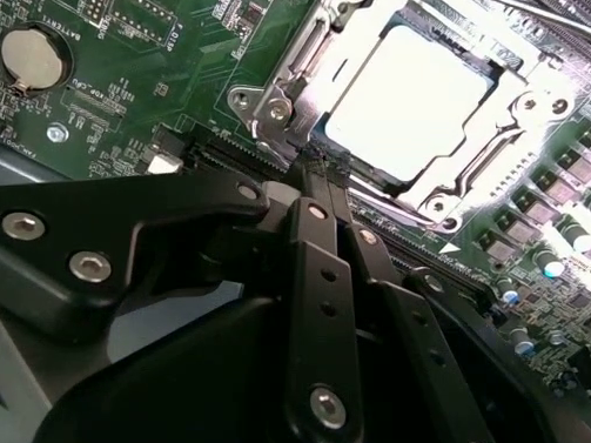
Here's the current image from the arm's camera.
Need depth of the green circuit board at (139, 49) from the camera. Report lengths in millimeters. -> approximately 152 millimeters
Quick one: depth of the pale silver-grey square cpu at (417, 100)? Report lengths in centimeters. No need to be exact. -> approximately 15 centimeters
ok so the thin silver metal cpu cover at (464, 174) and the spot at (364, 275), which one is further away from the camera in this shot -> the thin silver metal cpu cover at (464, 174)
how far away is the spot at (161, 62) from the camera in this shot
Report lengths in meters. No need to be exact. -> approximately 0.15 meters
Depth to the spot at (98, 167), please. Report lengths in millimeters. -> approximately 175 millimeters
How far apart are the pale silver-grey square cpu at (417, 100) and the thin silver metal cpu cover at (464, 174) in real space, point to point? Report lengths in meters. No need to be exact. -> approximately 0.04 meters
